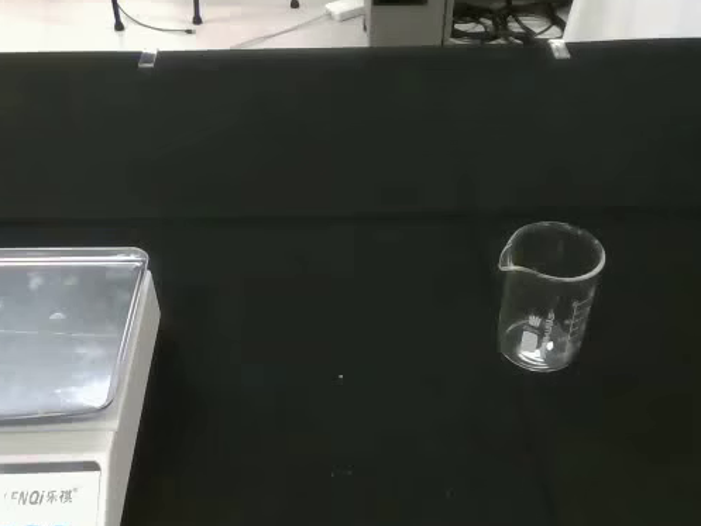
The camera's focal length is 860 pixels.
Measured from the camera, the scale at [9, 406] is 563 millimetres away.
The point at [209, 185] appears at a camera distance of 847 millimetres.
From the point at [470, 137] to the scale at [9, 406] it is 546 millimetres.
The camera is separated from the point at [14, 82] by 992 millimetres.
From the point at [14, 82] to the point at [157, 31] it is 1739 millimetres.
